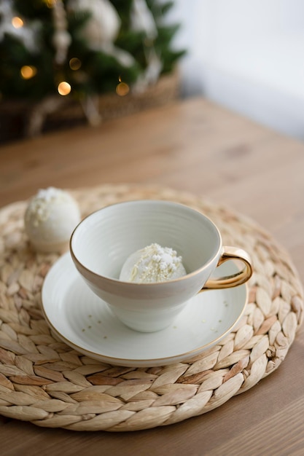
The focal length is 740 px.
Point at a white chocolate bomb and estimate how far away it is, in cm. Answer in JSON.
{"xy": [152, 265], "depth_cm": 53.4}
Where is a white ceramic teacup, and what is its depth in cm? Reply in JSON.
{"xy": [144, 231], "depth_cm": 59.1}
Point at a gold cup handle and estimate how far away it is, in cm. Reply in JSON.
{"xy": [233, 277], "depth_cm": 54.0}
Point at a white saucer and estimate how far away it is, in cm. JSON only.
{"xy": [124, 341], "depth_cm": 53.2}
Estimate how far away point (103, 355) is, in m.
0.516
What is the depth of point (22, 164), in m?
0.852
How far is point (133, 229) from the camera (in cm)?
58.9
